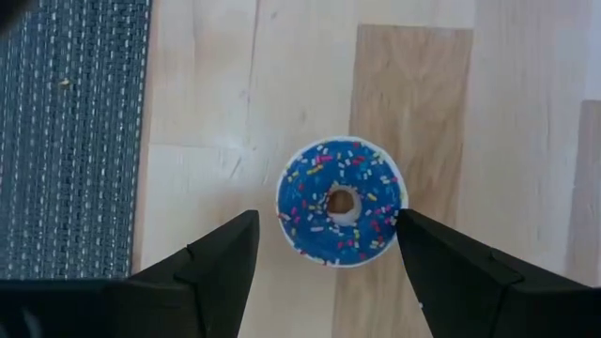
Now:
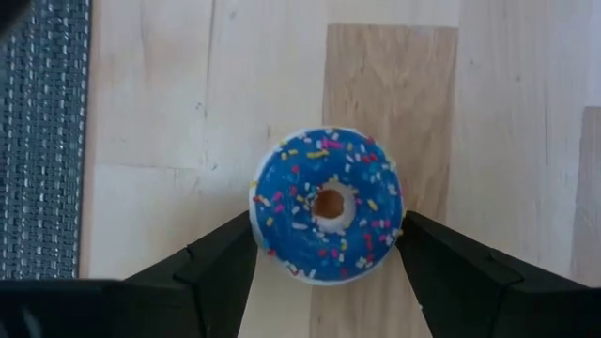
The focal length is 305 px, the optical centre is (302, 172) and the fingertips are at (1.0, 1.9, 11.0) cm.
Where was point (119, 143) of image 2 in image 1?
[171, 125]
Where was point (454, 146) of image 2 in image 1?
[466, 134]
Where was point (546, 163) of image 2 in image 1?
[547, 150]
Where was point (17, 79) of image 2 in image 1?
[85, 68]
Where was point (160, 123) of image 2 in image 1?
[207, 108]
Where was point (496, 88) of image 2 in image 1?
[504, 83]
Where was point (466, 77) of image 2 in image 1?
[478, 72]
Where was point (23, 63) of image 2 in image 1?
[91, 55]
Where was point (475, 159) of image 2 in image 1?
[485, 146]
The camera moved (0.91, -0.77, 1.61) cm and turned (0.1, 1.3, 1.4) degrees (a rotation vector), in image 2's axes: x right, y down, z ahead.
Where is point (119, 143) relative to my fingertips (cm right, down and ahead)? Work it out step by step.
In image 1: (171, 125)
Lens distortion: small
With the camera's turn undone = (171, 125) rotated by (-0.1, -1.3, -1.4) degrees = (162, 128)
Shift in x = 162 - 119 = 43 px
Pixels from centre = 162 - 302 = -140 px
Depth = (focal length * move right - pixels from centre * move ahead) / shift = (305 * 0.91 - (-140) * 1.61) / 43 = (277.55 - (-225.4)) / 43 = 502.95 / 43 = 11.7 cm
Right of the camera = (x - centre x) * depth / focal length = (119 - 302) * 11.7 / 305 = -7.0 cm
Down from the camera = (y - centre y) * depth / focal length = (143 - 172) * 11.7 / 305 = -1.1 cm
From the fingertips = (right, down, depth) - fingertips = (-7.0, -1.1, 11.7) - (1.0, 1.9, 11.0) = (-8.0, -3.0, 0.7) cm
Between the fingers? no
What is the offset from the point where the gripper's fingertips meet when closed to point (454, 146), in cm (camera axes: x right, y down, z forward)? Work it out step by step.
In image 1: (466, 134)
Lens distortion: small
With the camera's turn undone = (466, 134) rotated by (-0.1, -1.3, -1.4) degrees = (456, 131)
Shift in y = 131 - 146 = -15 px
Pixels from centre = 131 - 172 = -41 px
Depth = (focal length * move down - pixels from centre * move ahead) / shift = (305 * (-0.77) - (-41) * 1.61) / (-15) = (-234.85 - (-66.01)) / (-15) = -168.84 / (-15) = 11.3 cm
Right of the camera = (x - centre x) * depth / focal length = (454 - 302) * 11.3 / 305 = 5.6 cm
Down from the camera = (y - centre y) * depth / focal length = (146 - 172) * 11.3 / 305 = -1.0 cm
From the fingertips = (right, down, depth) - fingertips = (5.6, -1.0, 11.3) - (1.0, 1.9, 11.0) = (4.6, -2.9, 0.3) cm
Between the fingers? no
